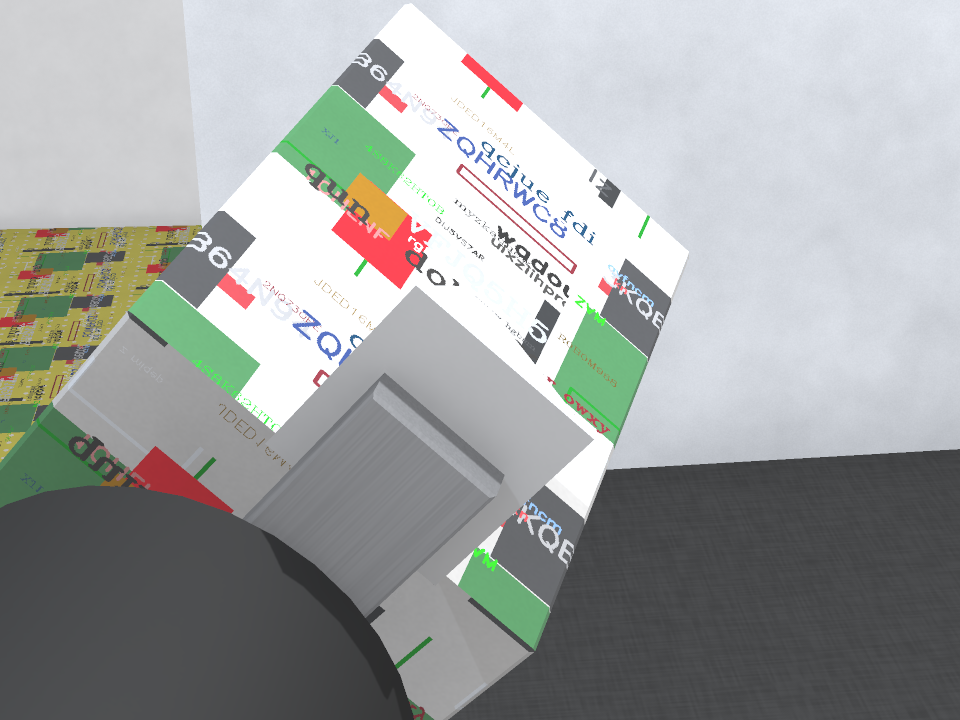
What is the true 3D distance from the surface at (367, 99) to the surface at (571, 390)? [cm] -> Roughly 6.4 cm
depth of the surface at (171, 246) relative to the surface at (380, 622), how much more
[cm] -> Roughly 294.8 cm
distance from the surface at (482, 77) to the surface at (171, 246)? [cm] -> Roughly 291.6 cm
So how far away from us is the surface at (482, 77) in this picture? [cm] -> Roughly 35.1 cm
What's the camera depth reading for the surface at (357, 530)? [cm] -> Roughly 21.8 cm
Please report how much more distance separates the camera from the surface at (39, 316) than from the surface at (571, 390). [cm] -> Roughly 260.9 cm
Camera distance of the surface at (367, 99)? [cm] -> Roughly 32.0 cm
